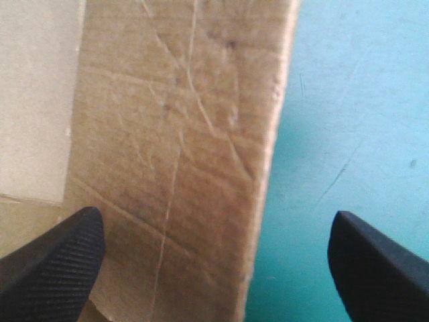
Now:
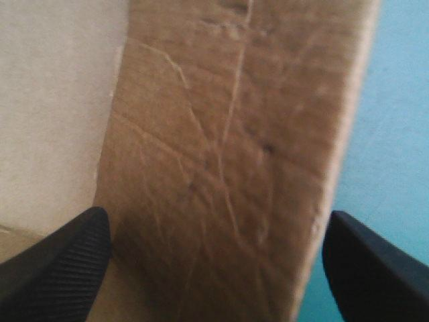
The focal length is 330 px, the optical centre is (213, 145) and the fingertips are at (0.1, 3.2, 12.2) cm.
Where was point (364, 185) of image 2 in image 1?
[344, 127]
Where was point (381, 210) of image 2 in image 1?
[361, 151]
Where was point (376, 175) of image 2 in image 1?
[355, 117]
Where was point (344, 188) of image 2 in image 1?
[326, 132]
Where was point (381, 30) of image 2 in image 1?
out of view
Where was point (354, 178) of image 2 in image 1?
[334, 122]
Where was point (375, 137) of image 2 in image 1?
[351, 80]
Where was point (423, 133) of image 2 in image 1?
[397, 71]
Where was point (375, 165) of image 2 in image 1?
[354, 108]
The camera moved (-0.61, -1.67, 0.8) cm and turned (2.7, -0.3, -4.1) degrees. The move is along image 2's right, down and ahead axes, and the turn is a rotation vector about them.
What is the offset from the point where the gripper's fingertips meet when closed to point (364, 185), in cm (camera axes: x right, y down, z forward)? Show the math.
Same point in image 1: (344, 127)
Lens distortion: small
With the camera's turn undone = (344, 127) rotated by (-2.7, 0.3, 4.1) degrees = (346, 152)
Parallax in y = 152 - 185 = -33 px
Pixels from centre = 152 - 145 = 7 px
Depth = (focal length * move down - pixels from centre * move ahead) / parallax = (330 * (-1.67) - 7 * 0.8) / (-33) = (-551.1 - 5.6) / (-33) = -556.7 / (-33) = 16.9 cm
Right of the camera = (x - centre x) * depth / focal length = (364 - 213) * 16.9 / 330 = 7.7 cm
Down from the camera = (y - centre y) * depth / focal length = (185 - 145) * 16.9 / 330 = 2.0 cm
From the fingertips = (right, down, depth) - fingertips = (7.7, 2.0, 16.9) - (0.1, 3.2, 12.2) = (7.6, -1.2, 4.7) cm
Between the fingers? no
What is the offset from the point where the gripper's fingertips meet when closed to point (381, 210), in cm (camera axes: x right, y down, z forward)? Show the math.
Same point in image 1: (361, 151)
Lens distortion: small
With the camera's turn undone = (361, 151) rotated by (-2.7, 0.3, 4.1) degrees = (362, 177)
Parallax in y = 177 - 210 = -33 px
Pixels from centre = 177 - 145 = 32 px
Depth = (focal length * move down - pixels from centre * move ahead) / parallax = (330 * (-1.67) - 32 * 0.8) / (-33) = (-551.1 - 25.6) / (-33) = -576.7 / (-33) = 17.5 cm
Right of the camera = (x - centre x) * depth / focal length = (381 - 213) * 17.5 / 330 = 8.9 cm
Down from the camera = (y - centre y) * depth / focal length = (210 - 145) * 17.5 / 330 = 3.4 cm
From the fingertips = (right, down, depth) - fingertips = (8.9, 3.4, 17.5) - (0.1, 3.2, 12.2) = (8.8, 0.2, 5.3) cm
Between the fingers? no
